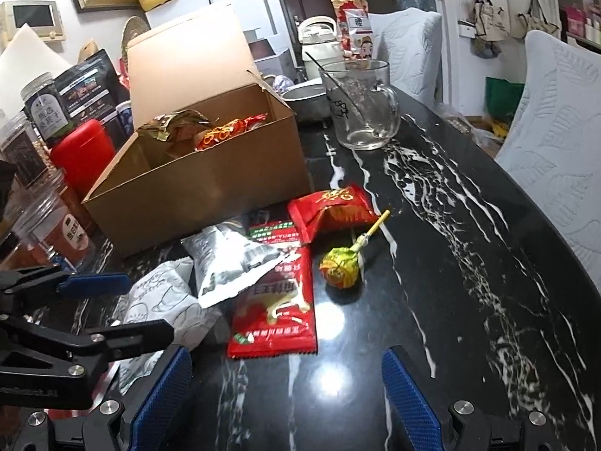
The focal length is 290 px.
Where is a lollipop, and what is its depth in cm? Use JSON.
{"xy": [341, 267], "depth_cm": 18.9}
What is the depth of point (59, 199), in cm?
27.5
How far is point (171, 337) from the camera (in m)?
0.15
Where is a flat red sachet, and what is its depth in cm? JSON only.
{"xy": [278, 305], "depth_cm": 19.9}
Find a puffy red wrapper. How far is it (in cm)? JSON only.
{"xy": [329, 213], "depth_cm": 22.6}
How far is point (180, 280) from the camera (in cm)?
20.9
